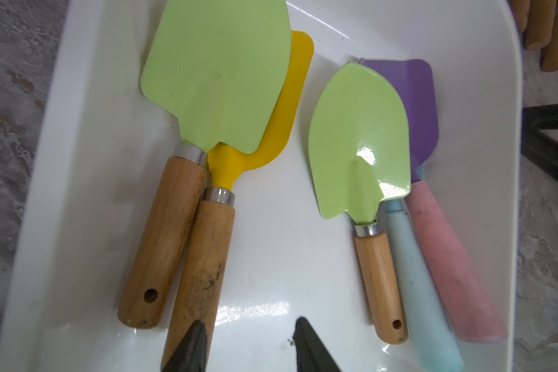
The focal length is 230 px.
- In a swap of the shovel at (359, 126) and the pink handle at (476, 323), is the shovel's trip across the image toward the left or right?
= right
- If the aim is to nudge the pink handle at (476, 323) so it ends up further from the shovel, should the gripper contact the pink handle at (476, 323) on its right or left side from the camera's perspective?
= left
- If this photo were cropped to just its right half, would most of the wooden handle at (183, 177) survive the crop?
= no
